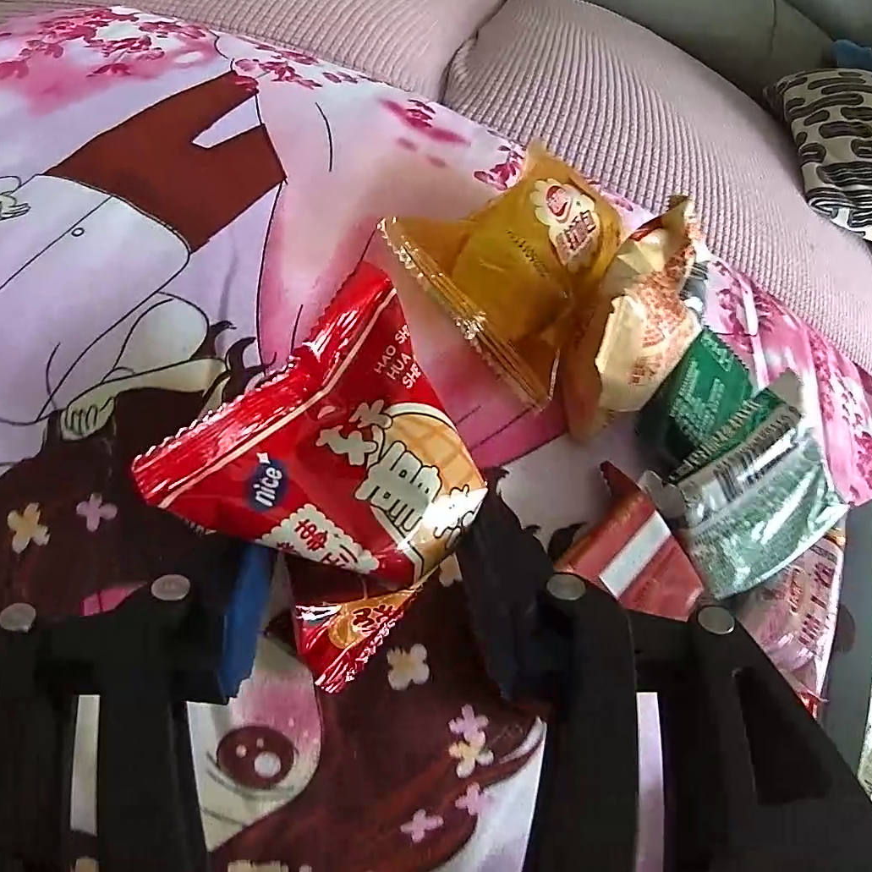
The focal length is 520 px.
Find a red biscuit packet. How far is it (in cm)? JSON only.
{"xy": [342, 462], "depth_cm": 9.3}
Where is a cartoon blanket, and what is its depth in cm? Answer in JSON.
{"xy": [60, 244], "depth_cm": 15.2}
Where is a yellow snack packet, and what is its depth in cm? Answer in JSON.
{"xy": [512, 271], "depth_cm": 15.6}
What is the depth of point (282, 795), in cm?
9.6
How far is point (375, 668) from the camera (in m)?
0.120
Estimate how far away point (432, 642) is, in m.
0.126
